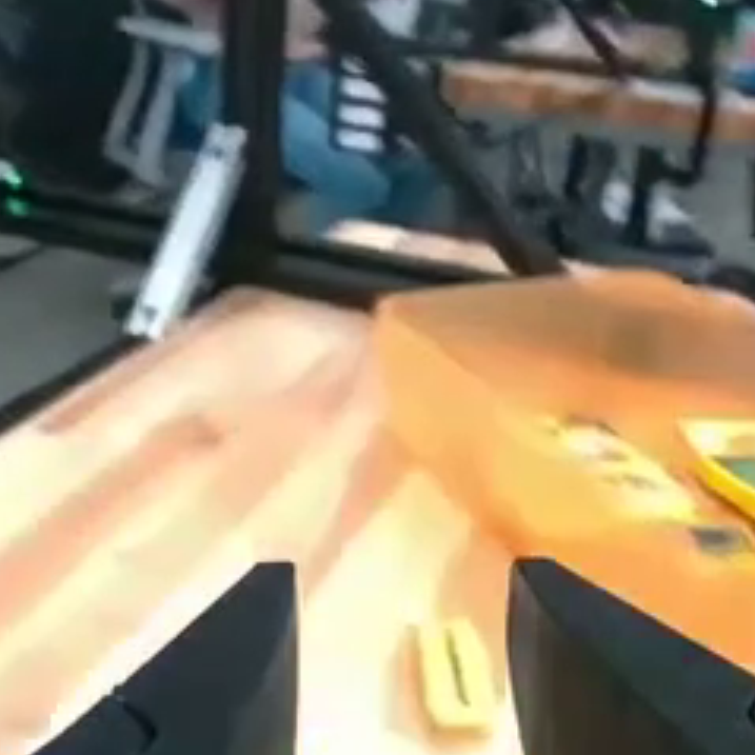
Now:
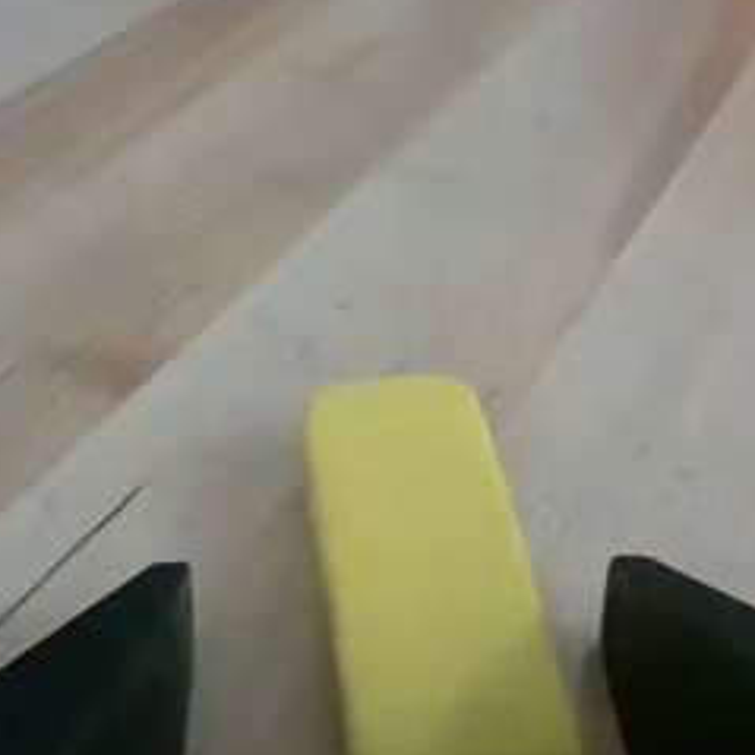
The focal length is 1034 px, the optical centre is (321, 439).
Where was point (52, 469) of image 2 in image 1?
out of view
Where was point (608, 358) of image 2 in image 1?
hidden
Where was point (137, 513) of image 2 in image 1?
out of view
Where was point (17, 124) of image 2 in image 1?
out of view
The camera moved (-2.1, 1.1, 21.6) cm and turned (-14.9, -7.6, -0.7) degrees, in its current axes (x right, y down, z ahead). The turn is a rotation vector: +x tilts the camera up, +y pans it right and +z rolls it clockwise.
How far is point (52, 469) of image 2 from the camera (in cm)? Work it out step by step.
In image 1: out of view, so can't triangulate
Depth by eye ≈ 12.8 cm
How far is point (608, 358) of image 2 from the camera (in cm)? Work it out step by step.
In image 1: hidden, so can't triangulate
Depth by eye ≈ 14.4 cm
